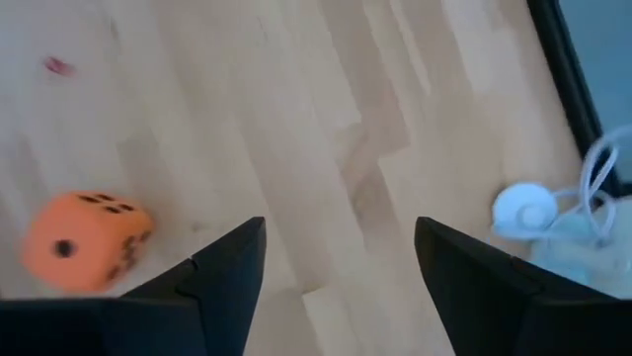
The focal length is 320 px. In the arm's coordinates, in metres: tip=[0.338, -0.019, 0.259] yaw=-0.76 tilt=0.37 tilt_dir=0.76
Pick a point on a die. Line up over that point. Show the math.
Die: pixel (91, 230)
Where the gripper would land: (319, 194)
Offset right in the image ≈ -0.202 m
Offset up in the image ≈ -0.027 m
Image right, in the arm's axes = (cos(yaw), sin(yaw)) = (cos(-0.76), sin(-0.76)) = (0.725, -0.689)
Image up, in the arm's axes = (-sin(yaw), cos(yaw)) = (0.689, 0.725)
Move = offset right × image right + offset up × image up = -0.202 × (0.725, -0.689) + (-0.027) × (0.689, 0.725) = (-0.165, 0.120) m
Target = tip + move = (0.338, -0.019) + (-0.165, 0.120) = (0.173, 0.101) m
Length of the move = √((-0.165)² + 0.120²) = 0.204 m
Lined up before the move (within 0.02 m)? 0.204 ≥ 0.02, so no
